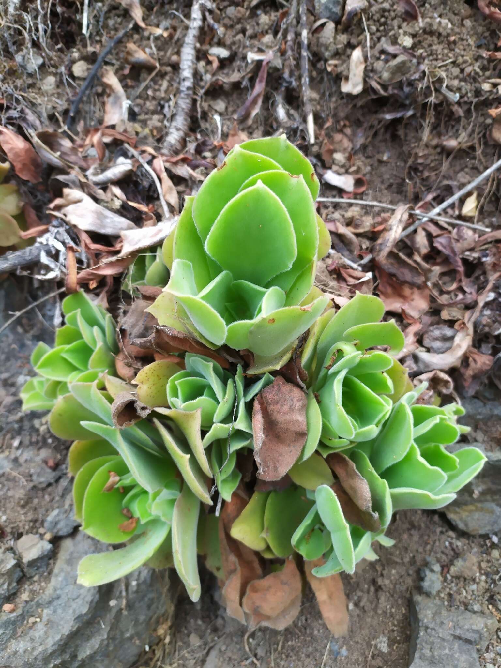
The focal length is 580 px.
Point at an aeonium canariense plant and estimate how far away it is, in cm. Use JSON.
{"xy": [251, 418], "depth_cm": 36.6}
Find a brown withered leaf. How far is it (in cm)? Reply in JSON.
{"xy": [278, 428], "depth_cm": 36.1}
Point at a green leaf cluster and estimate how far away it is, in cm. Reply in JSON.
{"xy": [71, 353], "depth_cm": 44.7}
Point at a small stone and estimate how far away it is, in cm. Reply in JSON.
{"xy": [34, 553], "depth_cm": 46.1}
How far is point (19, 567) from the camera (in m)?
0.46
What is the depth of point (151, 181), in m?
0.50
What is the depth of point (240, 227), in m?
0.33
